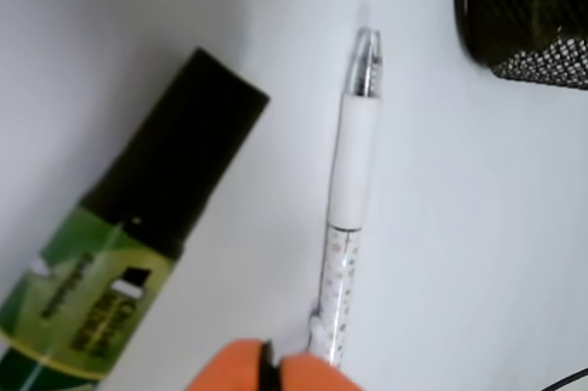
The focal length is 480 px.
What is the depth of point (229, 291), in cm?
12.3
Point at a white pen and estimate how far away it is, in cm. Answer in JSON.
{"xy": [359, 107], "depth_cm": 12.8}
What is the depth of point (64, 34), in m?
0.075
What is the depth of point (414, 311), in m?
0.230
